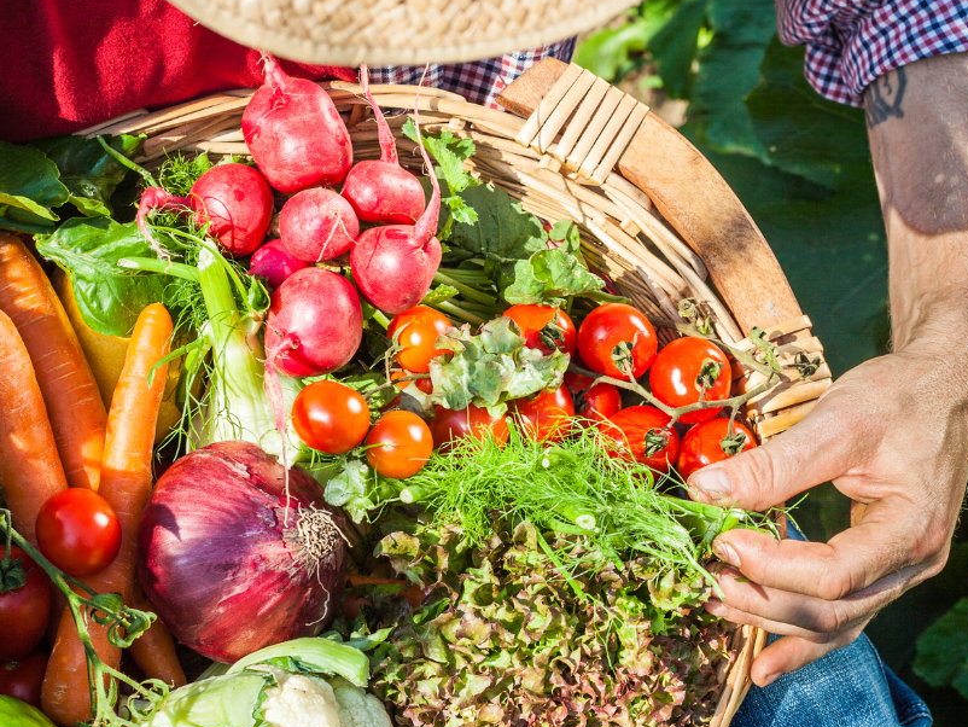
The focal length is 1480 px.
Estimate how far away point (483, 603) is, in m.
0.621
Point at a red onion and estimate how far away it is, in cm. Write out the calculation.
Position in the image: (239, 552)
Edges: (174, 463), (303, 637)
Apparent size = √((303 - 174)² + (637 - 463)²) = 217 px
True size ≈ 9.1 cm
Distance = focal length × true size / apparent size = 1480 × 9.1 / 217 = 62.1 cm
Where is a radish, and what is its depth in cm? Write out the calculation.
Position in the image: (383, 178)
Edges: (362, 64), (391, 221)
Apparent size = √((391 - 362)² + (221 - 64)²) = 160 px
True size ≈ 7.1 cm
Distance = focal length × true size / apparent size = 1480 × 7.1 / 160 = 65.7 cm
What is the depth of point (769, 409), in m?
0.673
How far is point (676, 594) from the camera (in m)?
0.621
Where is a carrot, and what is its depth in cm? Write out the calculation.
Position in the image: (123, 500)
Edges: (68, 722), (161, 303)
Apparent size = √((161 - 68)² + (722 - 303)²) = 429 px
True size ≈ 19.2 cm
Distance = focal length × true size / apparent size = 1480 × 19.2 / 429 = 66.2 cm
